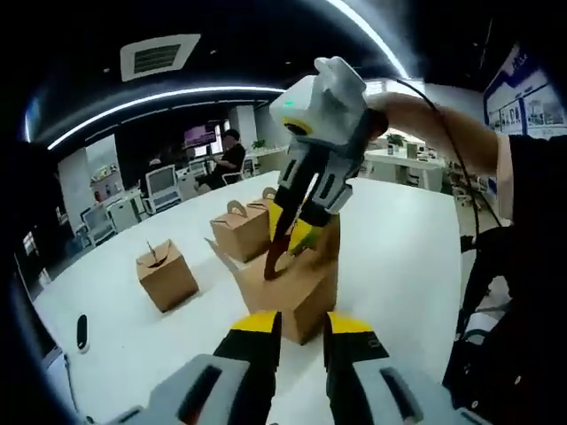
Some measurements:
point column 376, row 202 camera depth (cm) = 61.4
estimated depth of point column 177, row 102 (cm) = 314.9
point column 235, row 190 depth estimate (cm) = 95.4
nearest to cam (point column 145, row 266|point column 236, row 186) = point column 145, row 266
